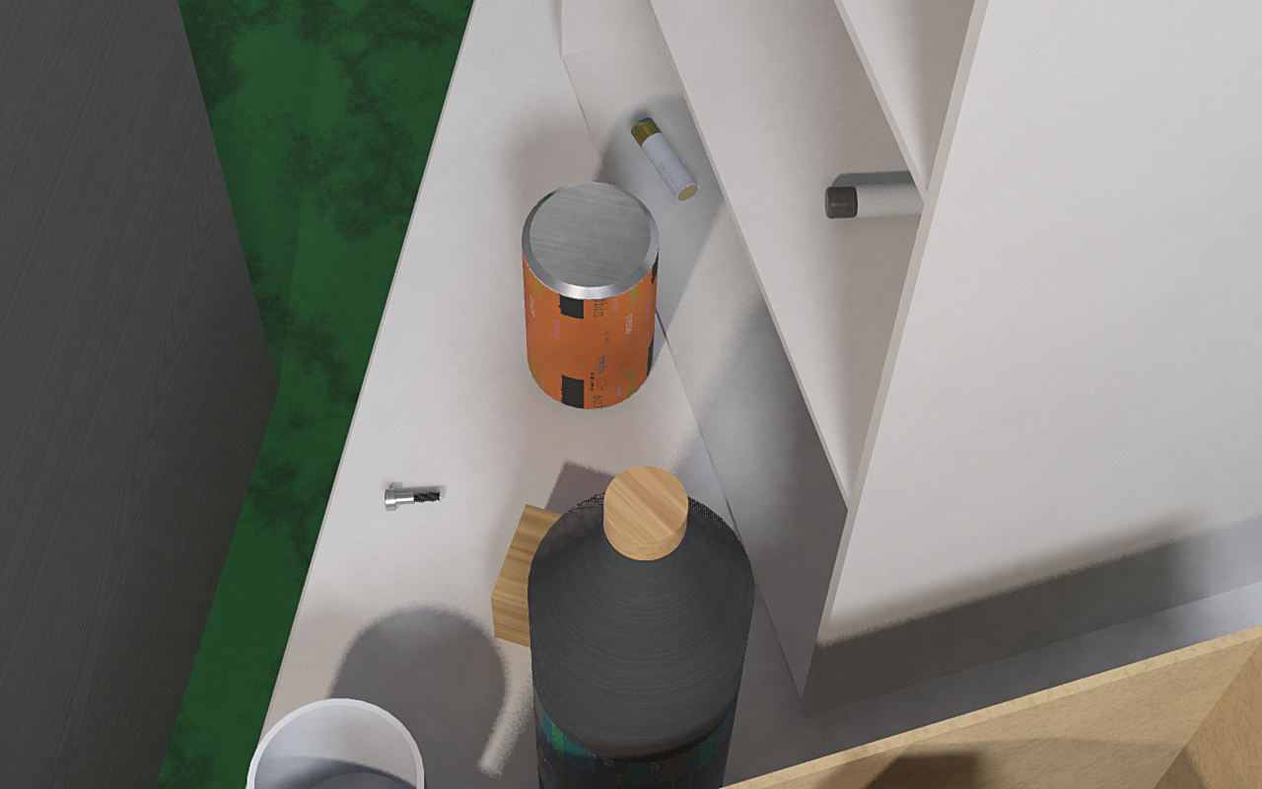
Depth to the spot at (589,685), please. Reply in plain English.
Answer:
The photo places the spot at (589,685) at a depth of 842 mm.
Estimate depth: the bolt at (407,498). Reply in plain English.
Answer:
The photo places the bolt at (407,498) at a depth of 1123 mm.
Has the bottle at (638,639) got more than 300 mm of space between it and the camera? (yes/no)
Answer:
yes
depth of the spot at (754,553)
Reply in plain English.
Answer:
Measured from the camera, the spot at (754,553) is 1114 mm away.
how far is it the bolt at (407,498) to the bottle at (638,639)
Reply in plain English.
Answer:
The actual distance between the bolt at (407,498) and the bottle at (638,639) is close to 323 mm.
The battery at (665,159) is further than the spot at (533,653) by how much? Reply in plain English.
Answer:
From the viewpoint, the battery at (665,159) is farther than the spot at (533,653) by approximately 322 mm.
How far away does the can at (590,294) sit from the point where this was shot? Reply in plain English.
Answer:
Along the camera's viewing axis, the can at (590,294) is 1051 mm out.
